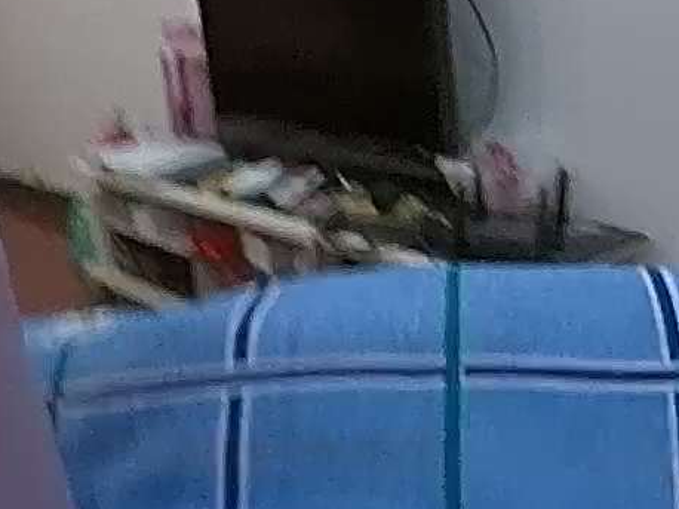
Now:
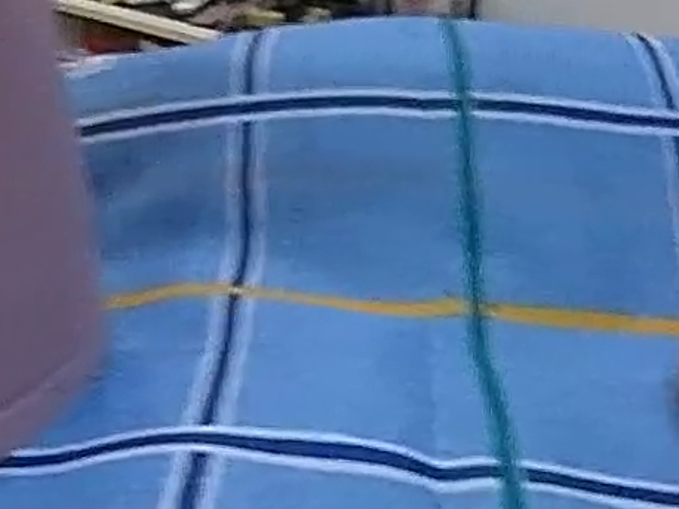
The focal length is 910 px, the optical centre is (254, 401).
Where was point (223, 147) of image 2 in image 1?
[212, 419]
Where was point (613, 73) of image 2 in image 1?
[617, 324]
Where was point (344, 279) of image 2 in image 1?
out of view
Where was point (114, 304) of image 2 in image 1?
out of view
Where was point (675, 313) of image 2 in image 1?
out of view
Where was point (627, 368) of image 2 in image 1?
out of view
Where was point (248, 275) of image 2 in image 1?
out of view
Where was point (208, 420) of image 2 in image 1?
out of view
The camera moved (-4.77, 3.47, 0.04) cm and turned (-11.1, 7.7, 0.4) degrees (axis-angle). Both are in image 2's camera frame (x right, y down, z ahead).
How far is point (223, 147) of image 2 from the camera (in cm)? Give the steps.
Match in image 1: (212, 419)
Lens distortion: too large to triangulate
Depth ≈ 31.9 cm
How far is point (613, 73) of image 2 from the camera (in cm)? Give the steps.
Match in image 1: (617, 324)
Lens distortion: too large to triangulate
Depth ≈ 30.7 cm
